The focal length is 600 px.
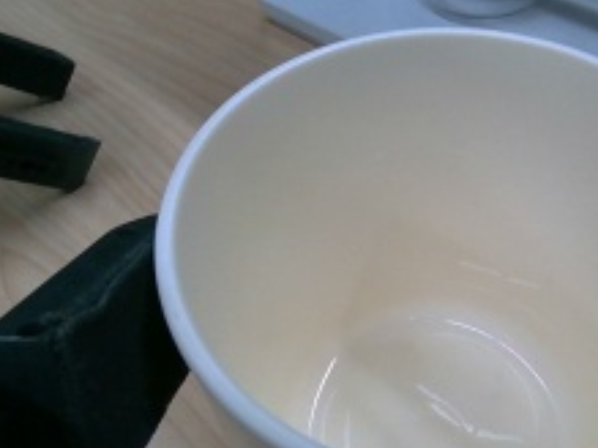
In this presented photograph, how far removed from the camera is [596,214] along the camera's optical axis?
103 mm

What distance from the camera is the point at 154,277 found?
0.08 m

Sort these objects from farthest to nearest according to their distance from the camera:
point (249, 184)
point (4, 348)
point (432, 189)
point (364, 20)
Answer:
1. point (364, 20)
2. point (432, 189)
3. point (249, 184)
4. point (4, 348)

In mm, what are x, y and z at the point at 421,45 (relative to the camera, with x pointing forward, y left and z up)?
(101, -22, 31)

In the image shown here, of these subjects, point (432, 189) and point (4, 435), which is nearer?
point (4, 435)

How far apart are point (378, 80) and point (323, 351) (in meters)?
0.07

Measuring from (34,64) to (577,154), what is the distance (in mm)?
280

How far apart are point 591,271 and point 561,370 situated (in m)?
0.03

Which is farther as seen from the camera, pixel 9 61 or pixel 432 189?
pixel 9 61

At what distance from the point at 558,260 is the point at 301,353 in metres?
0.06

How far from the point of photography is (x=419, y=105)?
0.11m

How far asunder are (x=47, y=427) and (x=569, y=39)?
0.903 ft

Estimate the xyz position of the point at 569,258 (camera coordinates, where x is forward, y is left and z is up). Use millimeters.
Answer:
(115, -56, -7)

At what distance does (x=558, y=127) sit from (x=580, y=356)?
0.05 meters

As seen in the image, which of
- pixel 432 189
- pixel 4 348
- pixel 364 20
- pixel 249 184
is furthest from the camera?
pixel 364 20

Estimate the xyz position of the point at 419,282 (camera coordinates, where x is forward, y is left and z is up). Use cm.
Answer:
(14.7, -3.0, -1.5)

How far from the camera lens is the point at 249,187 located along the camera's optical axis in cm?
9.8

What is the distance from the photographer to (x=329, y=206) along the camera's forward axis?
0.12 meters

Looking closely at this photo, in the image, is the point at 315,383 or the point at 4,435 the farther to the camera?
the point at 315,383

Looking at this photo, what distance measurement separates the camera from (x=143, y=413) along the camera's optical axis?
82mm

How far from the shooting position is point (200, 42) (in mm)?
347

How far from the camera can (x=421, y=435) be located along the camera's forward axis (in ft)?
0.42

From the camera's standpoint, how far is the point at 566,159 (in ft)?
0.34
